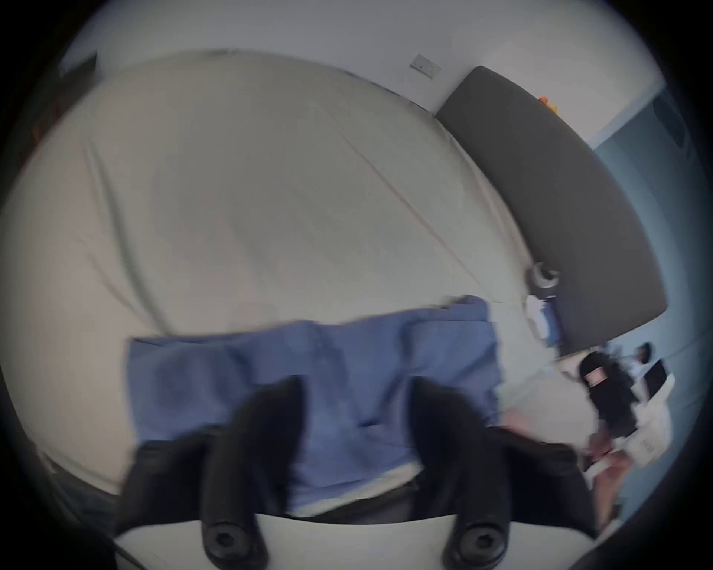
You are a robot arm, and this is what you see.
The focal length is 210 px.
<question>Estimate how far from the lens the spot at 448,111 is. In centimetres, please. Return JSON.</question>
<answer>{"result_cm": 88.5}</answer>
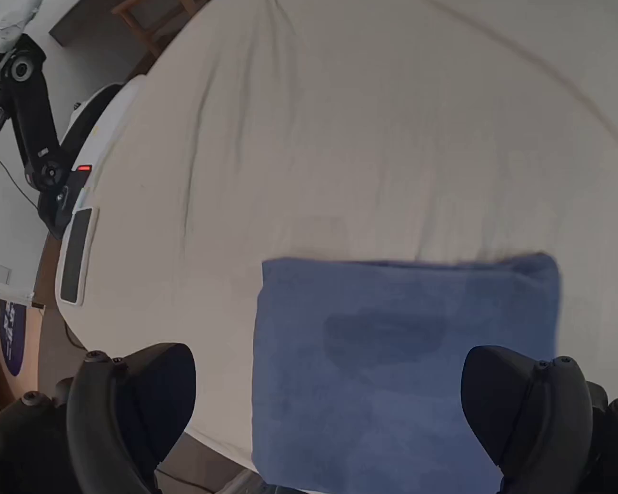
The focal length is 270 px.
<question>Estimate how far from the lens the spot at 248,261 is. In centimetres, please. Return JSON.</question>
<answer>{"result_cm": 24.7}</answer>
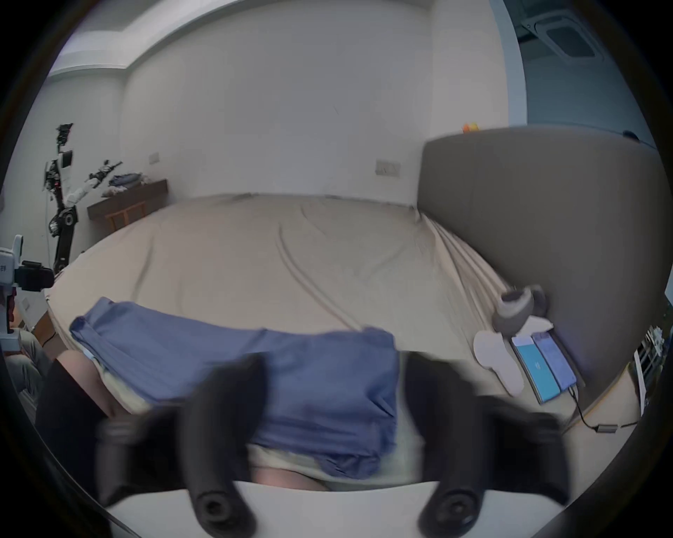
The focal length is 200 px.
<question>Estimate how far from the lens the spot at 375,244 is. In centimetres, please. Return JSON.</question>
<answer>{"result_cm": 69.2}</answer>
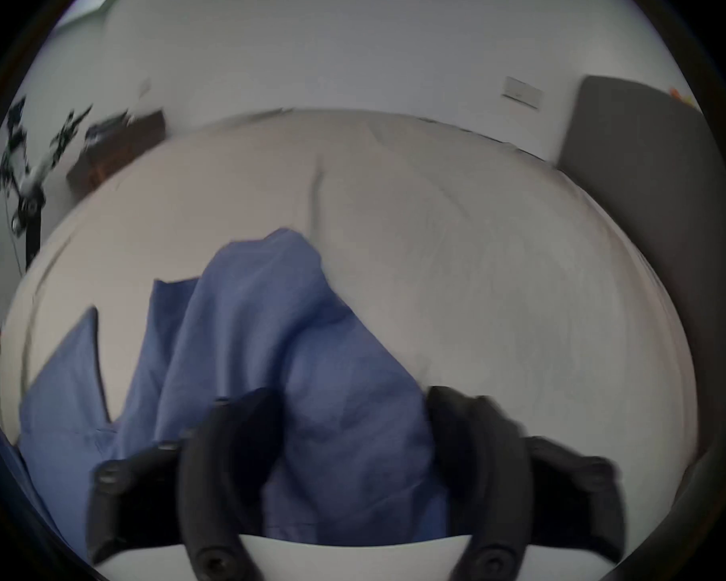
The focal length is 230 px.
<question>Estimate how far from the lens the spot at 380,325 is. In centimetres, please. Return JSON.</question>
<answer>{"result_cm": 13.0}</answer>
